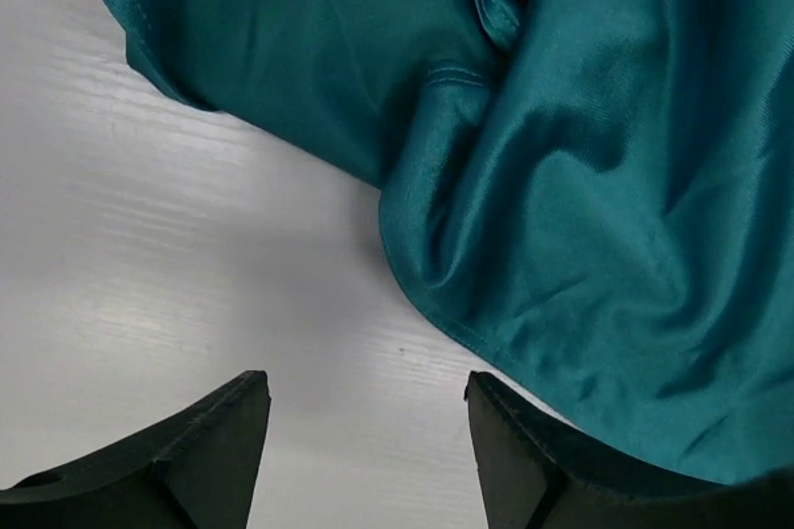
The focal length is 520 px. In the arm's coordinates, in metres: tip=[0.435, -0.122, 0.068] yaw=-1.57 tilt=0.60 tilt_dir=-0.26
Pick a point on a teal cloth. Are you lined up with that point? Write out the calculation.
Teal cloth: at (588, 164)
Going straight down, the gripper lands at: (346, 322)
Offset right in the picture ≈ 0.087 m
Offset up in the picture ≈ 0.059 m
Picture right, in the arm's axes = (cos(yaw), sin(yaw)) = (cos(-1.57), sin(-1.57)) = (0.001, -1.000)
Picture up, in the arm's axes = (-sin(yaw), cos(yaw)) = (1.000, 0.001)
Move = offset right × picture right + offset up × picture up = 0.087 × (0.001, -1.000) + 0.059 × (1.000, 0.001) = (0.059, -0.087) m
Goal = tip + move = (0.435, -0.122) + (0.059, -0.087) = (0.494, -0.209) m
Distance to move = √(0.059² + (-0.087)²) = 0.105 m
Lined up (within 0.02 m)? 0.105 ≥ 0.02, so no
